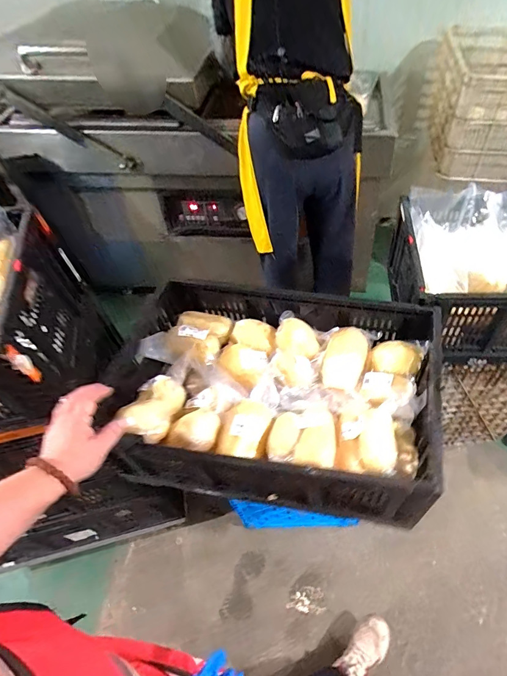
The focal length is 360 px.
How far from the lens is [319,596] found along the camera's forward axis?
3.320 ft

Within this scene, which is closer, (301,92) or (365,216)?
(301,92)

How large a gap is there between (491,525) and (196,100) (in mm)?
1706

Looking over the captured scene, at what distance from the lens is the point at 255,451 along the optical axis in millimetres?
612

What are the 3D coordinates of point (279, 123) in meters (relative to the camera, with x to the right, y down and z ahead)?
(0.091, -0.551, 1.103)

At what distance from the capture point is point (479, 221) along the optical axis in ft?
3.085

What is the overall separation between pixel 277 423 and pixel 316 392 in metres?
0.110

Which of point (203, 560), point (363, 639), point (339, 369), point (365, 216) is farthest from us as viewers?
point (365, 216)

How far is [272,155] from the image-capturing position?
3.928ft

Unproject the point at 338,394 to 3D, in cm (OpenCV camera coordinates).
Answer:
(17.8, 12.2, 70.5)

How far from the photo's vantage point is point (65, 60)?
1.300m

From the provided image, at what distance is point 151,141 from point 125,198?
0.268 m

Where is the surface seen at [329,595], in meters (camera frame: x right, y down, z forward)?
(0.243, 0.829, 1.007)

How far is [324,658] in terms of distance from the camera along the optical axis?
898 mm

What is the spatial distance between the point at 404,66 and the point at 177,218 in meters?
1.171

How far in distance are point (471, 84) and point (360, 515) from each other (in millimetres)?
1338

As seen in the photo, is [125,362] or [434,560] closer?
[125,362]

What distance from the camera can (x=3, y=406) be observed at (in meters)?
0.670

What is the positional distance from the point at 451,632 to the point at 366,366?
906mm

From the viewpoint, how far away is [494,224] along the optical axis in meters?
0.923

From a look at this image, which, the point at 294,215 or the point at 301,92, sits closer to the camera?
the point at 301,92

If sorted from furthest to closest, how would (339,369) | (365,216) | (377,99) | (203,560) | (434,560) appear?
(377,99), (365,216), (203,560), (434,560), (339,369)

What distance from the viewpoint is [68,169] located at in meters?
1.564
